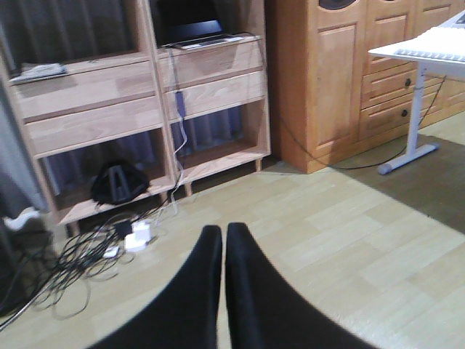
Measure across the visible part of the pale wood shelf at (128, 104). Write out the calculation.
True size ≈ 116.4 cm
Edge pixels: (24, 139), (265, 59)
Size in the image = √((265 - 24)² + (139 - 59)²) = 254 px
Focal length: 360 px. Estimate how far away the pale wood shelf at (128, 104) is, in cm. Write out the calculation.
Distance = focal length × true size / size in the image = 360 × 116.4 / 254 = 165.0 cm
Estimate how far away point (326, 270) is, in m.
1.378
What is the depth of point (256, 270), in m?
0.087
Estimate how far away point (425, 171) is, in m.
1.941
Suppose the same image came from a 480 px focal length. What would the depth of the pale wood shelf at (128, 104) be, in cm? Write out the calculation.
Distance = focal length × true size / size in the image = 480 × 116.4 / 254 = 220.0 cm
